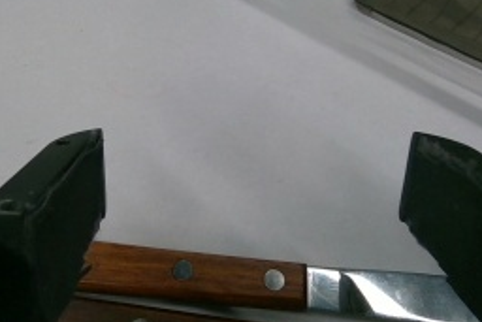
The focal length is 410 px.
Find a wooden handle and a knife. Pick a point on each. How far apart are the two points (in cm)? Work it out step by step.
Wooden handle: pixel (134, 270), depth ≈ 12.1 cm
Knife: pixel (411, 298), depth ≈ 11.7 cm
Gap across the image ≈ 8.0 cm
Depth gap = 12.1 − 11.7 = 0.4 cm
Distance = √(gap across the image² + depth gap²) = √(8.0² + 0.4²) = 8.0 cm
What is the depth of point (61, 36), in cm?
20.7
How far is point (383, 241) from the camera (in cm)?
13.1
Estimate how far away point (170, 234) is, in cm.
13.7
